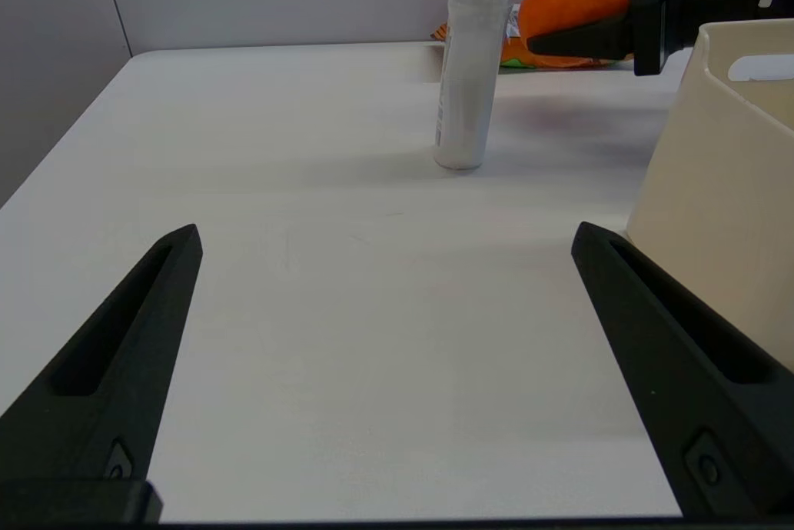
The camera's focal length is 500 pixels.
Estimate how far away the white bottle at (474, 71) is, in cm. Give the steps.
Physical size ~ 4.1 cm
Endpoints: (442, 69), (497, 74)
Size in the image = sqrt((497 - 442)**2 + (74 - 69)**2) = 55 px
Distance from the camera = focal length * physical size / size in the image = 500 * 4.1 / 55 = 37.3 cm
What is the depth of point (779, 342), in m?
0.236
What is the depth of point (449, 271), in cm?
32.0
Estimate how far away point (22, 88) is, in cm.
64.2
